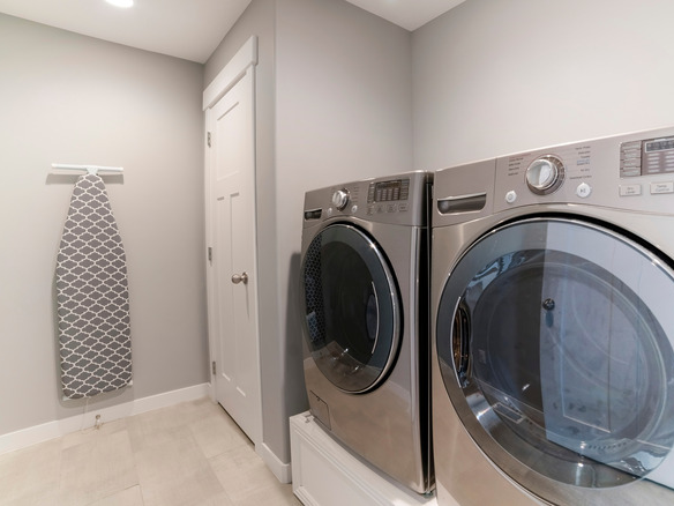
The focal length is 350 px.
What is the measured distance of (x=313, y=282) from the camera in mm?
1503

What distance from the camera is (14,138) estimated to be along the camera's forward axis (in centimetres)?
234

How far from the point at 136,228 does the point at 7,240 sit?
63 centimetres

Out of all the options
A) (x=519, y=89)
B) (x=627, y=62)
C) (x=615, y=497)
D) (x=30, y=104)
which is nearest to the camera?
(x=615, y=497)

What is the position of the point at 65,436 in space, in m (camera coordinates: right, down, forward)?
(-1.67, 1.15, 2.44)

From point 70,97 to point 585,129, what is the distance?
297cm

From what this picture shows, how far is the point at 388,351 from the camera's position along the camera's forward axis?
3.59 feet

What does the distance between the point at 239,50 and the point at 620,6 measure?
6.11ft

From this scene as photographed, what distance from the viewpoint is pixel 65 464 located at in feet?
6.92

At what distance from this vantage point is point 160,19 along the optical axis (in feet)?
7.27

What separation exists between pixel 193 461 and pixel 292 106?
6.41ft

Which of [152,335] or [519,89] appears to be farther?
[152,335]

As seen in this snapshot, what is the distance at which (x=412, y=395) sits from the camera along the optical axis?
102 centimetres

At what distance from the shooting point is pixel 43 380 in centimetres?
242

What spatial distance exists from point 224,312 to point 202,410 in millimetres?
752

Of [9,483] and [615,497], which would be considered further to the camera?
[9,483]

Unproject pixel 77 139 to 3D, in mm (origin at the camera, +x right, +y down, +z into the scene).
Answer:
(-1637, -732, 2493)

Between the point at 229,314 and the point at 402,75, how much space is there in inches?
74.2

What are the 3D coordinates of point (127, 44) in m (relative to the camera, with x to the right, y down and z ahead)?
(-1.39, -1.41, 2.58)

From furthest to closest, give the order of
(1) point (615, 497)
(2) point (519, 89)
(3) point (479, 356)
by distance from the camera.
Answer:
(2) point (519, 89)
(3) point (479, 356)
(1) point (615, 497)

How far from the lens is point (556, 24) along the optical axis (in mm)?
1414

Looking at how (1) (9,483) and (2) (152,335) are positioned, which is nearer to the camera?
(1) (9,483)

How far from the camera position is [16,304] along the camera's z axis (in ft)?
7.76
